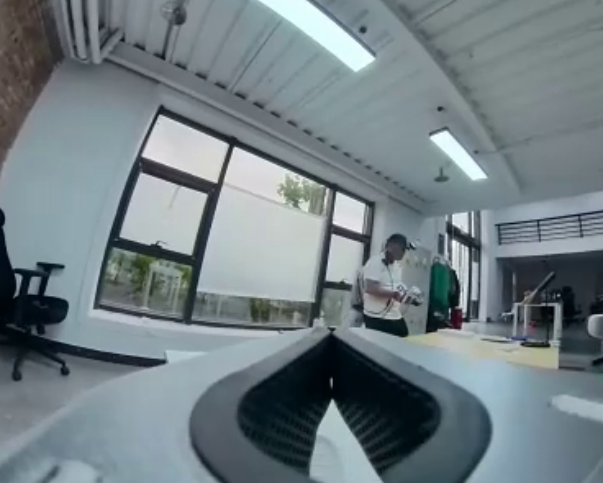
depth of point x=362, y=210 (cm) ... 403
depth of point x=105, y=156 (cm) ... 185
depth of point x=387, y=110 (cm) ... 219
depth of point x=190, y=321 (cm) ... 247
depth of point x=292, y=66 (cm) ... 186
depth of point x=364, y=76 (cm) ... 181
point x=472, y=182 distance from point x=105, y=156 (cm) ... 477
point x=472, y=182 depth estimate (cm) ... 335
